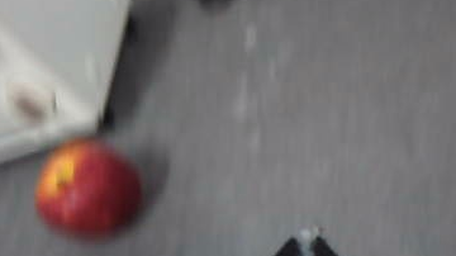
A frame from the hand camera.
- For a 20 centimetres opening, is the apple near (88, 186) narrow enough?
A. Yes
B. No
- A. Yes
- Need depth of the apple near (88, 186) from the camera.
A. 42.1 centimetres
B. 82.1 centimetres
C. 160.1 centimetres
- A. 42.1 centimetres
